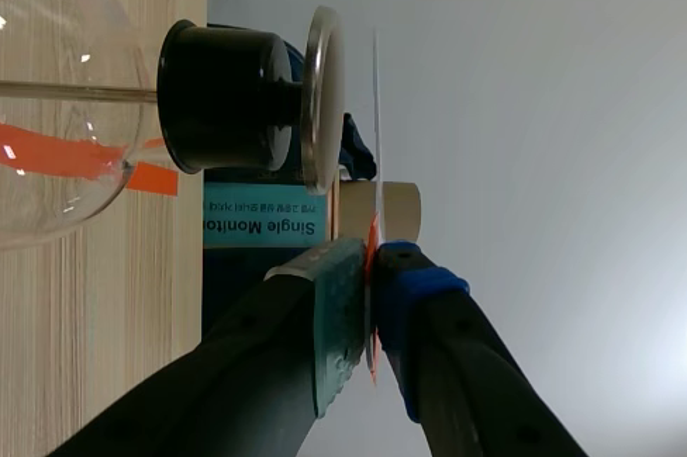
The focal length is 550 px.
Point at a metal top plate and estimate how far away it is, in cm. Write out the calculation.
Pixel: (321, 103)
Opposite edges: (319, 192), (326, 7)
Size in pixels = √((326 − 319)² + (192 − 7)²) = 185 px
Physical size ≈ 4.5 cm
Depth = focal length × physical size / size in pixels = 550 × 4.5 / 185 = 13.4 cm
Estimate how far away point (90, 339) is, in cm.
31.2
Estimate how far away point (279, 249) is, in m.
0.567
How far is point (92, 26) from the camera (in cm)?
13.9
